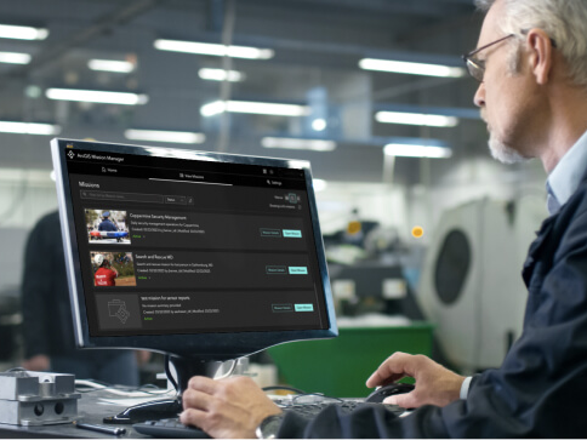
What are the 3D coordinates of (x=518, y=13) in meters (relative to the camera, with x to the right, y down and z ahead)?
(0.34, -0.31, 1.26)

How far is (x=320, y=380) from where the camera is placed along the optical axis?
4754 mm

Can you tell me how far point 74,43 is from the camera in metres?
7.04

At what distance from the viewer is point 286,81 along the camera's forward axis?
7941mm

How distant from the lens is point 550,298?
0.98m

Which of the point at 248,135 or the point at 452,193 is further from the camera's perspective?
the point at 452,193

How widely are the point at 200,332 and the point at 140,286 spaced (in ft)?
0.42

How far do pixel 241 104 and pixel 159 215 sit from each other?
6.20m

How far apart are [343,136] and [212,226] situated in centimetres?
661

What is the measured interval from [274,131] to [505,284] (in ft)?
8.05

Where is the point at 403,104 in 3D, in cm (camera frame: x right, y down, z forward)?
(118, -124, 895)

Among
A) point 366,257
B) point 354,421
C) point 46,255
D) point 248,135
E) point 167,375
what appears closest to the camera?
point 354,421

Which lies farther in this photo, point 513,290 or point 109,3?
point 109,3

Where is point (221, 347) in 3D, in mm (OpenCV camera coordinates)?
(-118, 209, 1362)

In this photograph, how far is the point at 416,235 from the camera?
8.52 metres

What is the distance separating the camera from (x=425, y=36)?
11107 millimetres

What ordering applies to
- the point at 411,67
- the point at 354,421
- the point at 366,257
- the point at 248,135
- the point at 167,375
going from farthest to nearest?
1. the point at 411,67
2. the point at 248,135
3. the point at 366,257
4. the point at 167,375
5. the point at 354,421

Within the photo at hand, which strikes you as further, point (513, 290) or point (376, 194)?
point (376, 194)

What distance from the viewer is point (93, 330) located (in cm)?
123

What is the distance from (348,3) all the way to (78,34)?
3974 millimetres

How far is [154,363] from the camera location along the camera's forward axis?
4407mm

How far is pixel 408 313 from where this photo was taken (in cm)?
572

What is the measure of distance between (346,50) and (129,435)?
24.4ft
